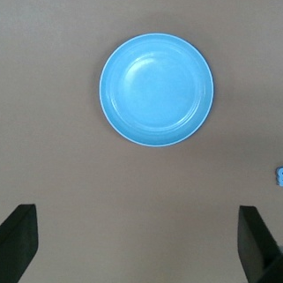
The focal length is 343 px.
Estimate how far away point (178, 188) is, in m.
0.649
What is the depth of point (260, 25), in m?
0.614
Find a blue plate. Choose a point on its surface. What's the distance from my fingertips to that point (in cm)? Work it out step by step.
Where the fingertips would meet: at (137, 225), depth ~ 16.4 cm
Blue plate: at (157, 90), depth ~ 61.9 cm
Ahead = object depth - fingertip depth = 61.9 - 16.4 = 45.5 cm
Right of the fingertips ~ 0.8 cm
Down from the fingertips ~ -7.3 cm
Total distance = sqrt(ahead**2 + right**2 + down**2) = sqrt(45.5**2 + 0.8**2 + (-7.3)**2) = 46.1 cm
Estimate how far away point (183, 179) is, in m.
0.647
